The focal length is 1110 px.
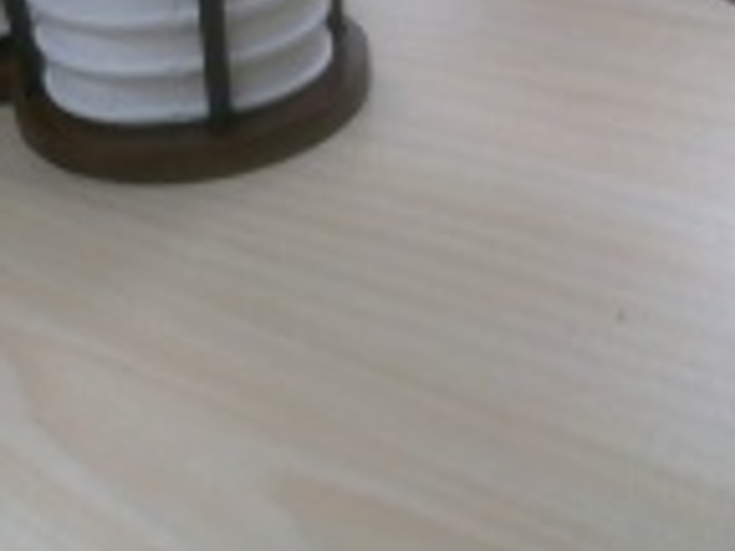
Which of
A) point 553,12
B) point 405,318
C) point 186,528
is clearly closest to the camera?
point 186,528

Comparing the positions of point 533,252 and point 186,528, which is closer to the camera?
point 186,528

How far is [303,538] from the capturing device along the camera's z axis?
19.7cm

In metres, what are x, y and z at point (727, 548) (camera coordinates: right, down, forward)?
(0.057, 0.044, 0.190)

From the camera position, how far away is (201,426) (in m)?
0.219

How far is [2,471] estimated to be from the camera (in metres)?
0.213

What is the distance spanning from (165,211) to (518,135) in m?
0.093

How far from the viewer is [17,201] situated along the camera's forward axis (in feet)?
0.943

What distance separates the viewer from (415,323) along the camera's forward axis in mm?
239

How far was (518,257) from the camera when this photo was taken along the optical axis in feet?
0.831

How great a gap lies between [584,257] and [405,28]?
128 mm

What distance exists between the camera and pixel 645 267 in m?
0.247

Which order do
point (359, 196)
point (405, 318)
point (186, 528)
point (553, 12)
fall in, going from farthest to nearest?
point (553, 12) → point (359, 196) → point (405, 318) → point (186, 528)

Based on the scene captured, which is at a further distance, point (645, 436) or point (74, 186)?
point (74, 186)

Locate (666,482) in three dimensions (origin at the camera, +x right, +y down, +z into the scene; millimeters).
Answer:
(51, 35, 202)

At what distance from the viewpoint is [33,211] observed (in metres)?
0.284

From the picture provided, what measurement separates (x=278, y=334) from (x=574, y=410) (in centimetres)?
6.3

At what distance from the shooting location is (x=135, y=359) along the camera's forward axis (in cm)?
23.5

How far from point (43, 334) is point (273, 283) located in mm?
53

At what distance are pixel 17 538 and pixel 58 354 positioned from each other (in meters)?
0.049

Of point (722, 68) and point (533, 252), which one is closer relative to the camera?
point (533, 252)

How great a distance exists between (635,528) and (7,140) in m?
0.207

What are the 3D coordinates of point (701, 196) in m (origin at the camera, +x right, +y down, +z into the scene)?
(0.077, -0.019, 0.265)
